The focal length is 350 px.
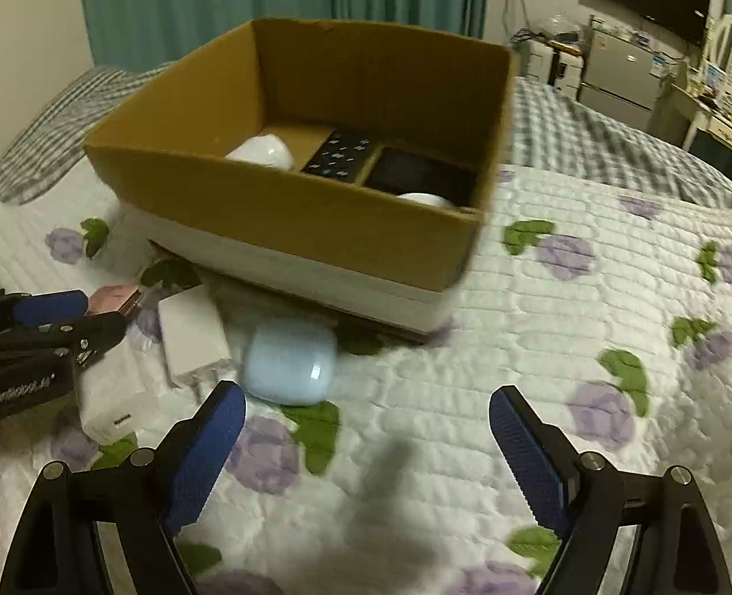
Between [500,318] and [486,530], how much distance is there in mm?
118

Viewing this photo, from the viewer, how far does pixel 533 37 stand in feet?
3.941

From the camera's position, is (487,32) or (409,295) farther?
(487,32)

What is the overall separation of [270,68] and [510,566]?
387 millimetres

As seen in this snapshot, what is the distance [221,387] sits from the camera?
0.103 m

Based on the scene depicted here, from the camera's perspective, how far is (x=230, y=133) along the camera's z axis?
0.863 ft

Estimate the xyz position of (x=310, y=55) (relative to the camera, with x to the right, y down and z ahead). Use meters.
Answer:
(-0.047, -0.201, 0.238)

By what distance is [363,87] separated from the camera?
0.825ft

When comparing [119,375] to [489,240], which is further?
[489,240]

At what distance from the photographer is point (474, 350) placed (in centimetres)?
18.1

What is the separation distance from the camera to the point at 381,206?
109mm

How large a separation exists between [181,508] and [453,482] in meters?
0.121

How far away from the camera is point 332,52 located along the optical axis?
231mm

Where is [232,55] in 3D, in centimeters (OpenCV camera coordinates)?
(-11.0, -19.7, 22.1)

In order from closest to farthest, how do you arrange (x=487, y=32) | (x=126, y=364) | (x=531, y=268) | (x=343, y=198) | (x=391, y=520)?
1. (x=343, y=198)
2. (x=391, y=520)
3. (x=126, y=364)
4. (x=531, y=268)
5. (x=487, y=32)

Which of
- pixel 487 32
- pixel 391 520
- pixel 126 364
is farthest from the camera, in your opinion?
pixel 487 32

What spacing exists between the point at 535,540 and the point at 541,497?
0.289 ft

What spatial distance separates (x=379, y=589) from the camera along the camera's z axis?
0.113m

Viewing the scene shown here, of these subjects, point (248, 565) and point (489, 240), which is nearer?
point (248, 565)

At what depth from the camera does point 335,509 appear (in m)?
0.142

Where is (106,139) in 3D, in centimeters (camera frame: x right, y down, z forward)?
(-15.8, -9.5, 15.3)

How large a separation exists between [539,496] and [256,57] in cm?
34.5
